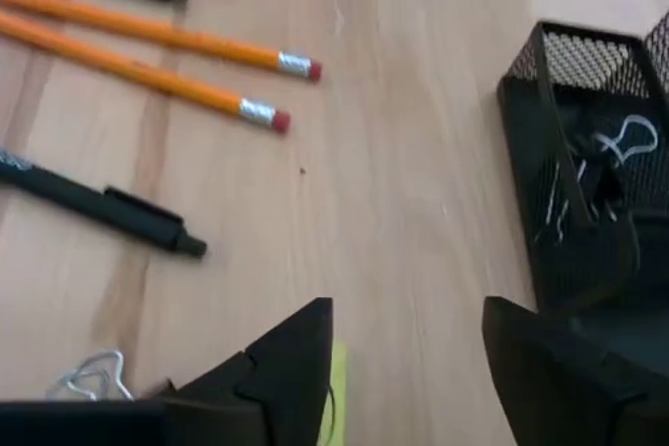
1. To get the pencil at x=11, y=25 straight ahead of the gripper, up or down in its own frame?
Up.
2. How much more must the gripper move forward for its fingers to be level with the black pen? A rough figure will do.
4 cm.
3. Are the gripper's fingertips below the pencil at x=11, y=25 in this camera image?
Yes.
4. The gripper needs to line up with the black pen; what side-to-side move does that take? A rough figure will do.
Left 10 cm.
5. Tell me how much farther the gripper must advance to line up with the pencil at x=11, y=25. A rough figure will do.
10 cm.
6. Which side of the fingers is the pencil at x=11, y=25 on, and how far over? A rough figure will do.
Left 15 cm.
